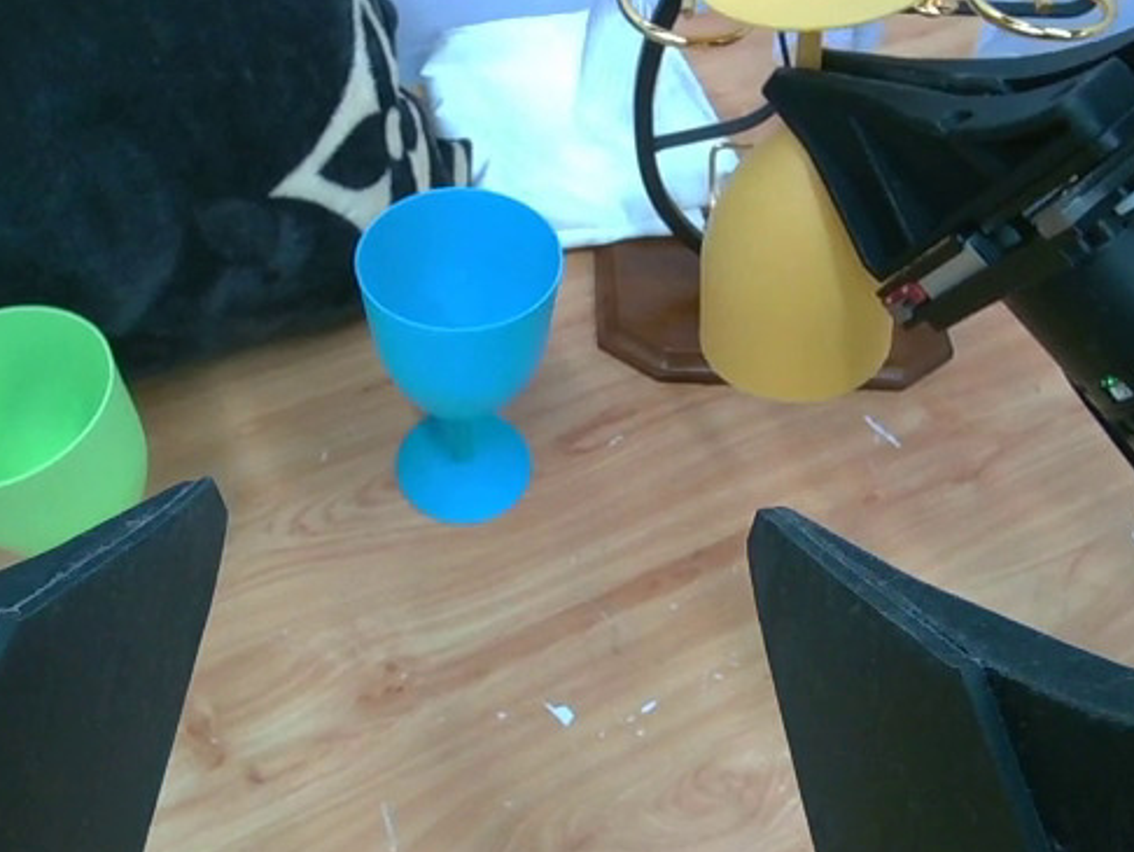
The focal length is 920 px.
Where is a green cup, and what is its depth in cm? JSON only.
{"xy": [8, 426], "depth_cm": 38.7}
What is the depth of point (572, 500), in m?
0.50
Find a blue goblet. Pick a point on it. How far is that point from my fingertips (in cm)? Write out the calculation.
Where the fingertips would meet: pixel (483, 519), depth ≈ 14.9 cm
Blue goblet: pixel (458, 304), depth ≈ 43.5 cm
Forward = object depth - fingertip depth = 43.5 - 14.9 = 28.6 cm
Right of the fingertips ≈ -1.3 cm
Down from the fingertips ≈ -6.6 cm
Total distance = √(forward² + right² + down²) = √(28.6² + (-1.3)² + (-6.6)²) = 29.4 cm
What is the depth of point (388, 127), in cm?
46.9
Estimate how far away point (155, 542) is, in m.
0.12
